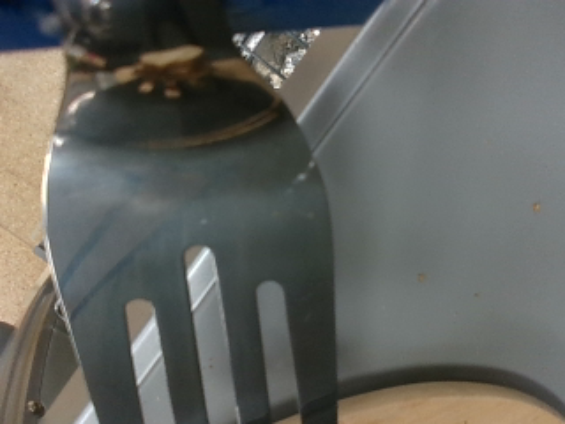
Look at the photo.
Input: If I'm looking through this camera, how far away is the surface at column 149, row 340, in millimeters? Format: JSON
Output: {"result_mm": 155}
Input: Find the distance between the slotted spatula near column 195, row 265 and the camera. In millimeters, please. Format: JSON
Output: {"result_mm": 152}
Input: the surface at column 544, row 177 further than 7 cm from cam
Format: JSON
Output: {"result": true}
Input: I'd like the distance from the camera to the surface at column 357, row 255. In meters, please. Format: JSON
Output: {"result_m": 0.161}
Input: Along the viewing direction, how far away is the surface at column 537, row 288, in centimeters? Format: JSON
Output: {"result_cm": 17.1}
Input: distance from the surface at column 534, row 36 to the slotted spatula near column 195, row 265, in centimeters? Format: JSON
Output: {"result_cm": 11.4}
